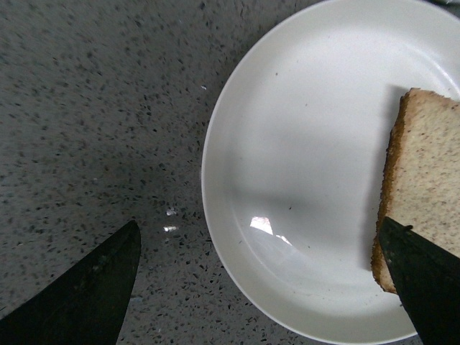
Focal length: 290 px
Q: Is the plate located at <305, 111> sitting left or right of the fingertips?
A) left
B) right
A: B
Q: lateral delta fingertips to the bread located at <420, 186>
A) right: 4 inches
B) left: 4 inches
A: A
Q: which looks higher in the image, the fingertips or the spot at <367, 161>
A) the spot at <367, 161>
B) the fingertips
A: A
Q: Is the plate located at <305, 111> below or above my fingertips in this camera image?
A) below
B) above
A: B
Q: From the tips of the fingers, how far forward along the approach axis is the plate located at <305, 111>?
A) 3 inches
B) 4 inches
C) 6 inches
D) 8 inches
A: A
